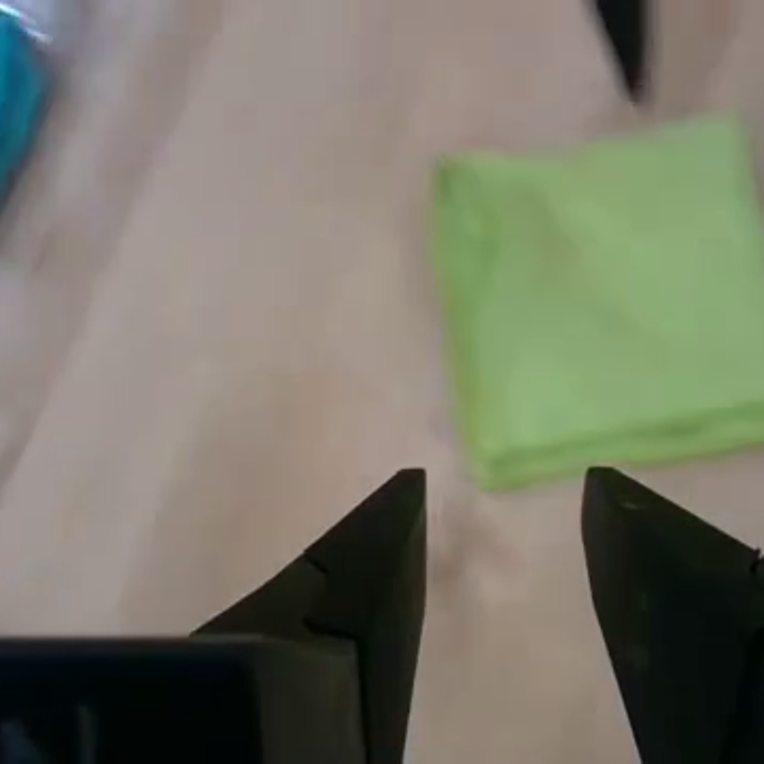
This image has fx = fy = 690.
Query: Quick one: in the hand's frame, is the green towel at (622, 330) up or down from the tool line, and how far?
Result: 30 millimetres down
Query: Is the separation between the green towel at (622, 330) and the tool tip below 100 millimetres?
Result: no
